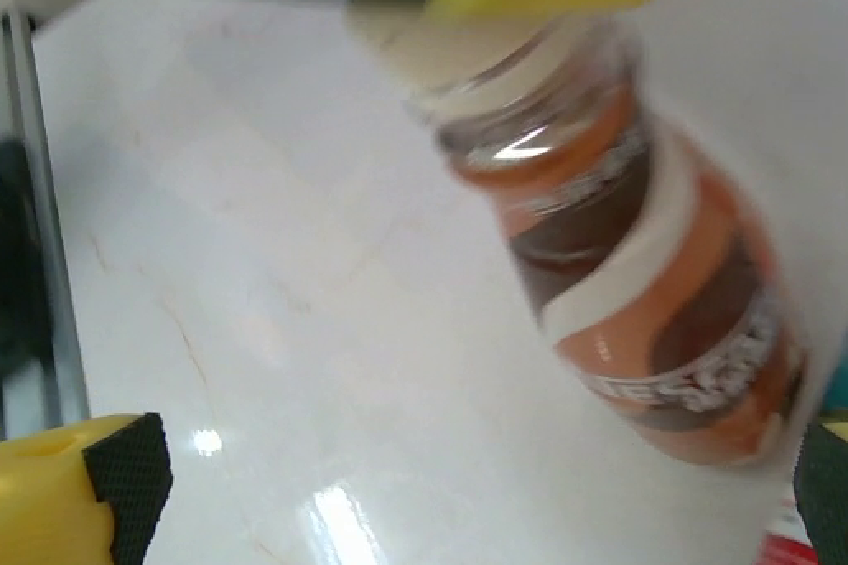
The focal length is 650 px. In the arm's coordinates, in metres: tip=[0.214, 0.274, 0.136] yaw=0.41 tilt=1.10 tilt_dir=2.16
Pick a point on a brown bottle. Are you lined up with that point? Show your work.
Brown bottle: pixel (646, 261)
Spot straight below the gripper: (617, 557)
Gap right in the image ~ 0.027 m
Gap up in the image ~ 0.034 m
Image right, in the arm's axes = (cos(yaw), sin(yaw)) = (cos(0.41), sin(0.41)) = (0.917, 0.399)
Image up, in the arm's axes = (-sin(yaw), cos(yaw)) = (-0.399, 0.917)
Move = gap right * image right + gap up * image up = 0.027 * (0.917, 0.399) + 0.034 * (-0.399, 0.917) = (0.011, 0.042) m
Target = tip + move = (0.214, 0.274) + (0.011, 0.042) = (0.225, 0.316) m
Length of the move = sqrt(0.011**2 + 0.042**2) = 0.043 m
Lined up (within 0.02 m)? 0.043 >= 0.02, so no
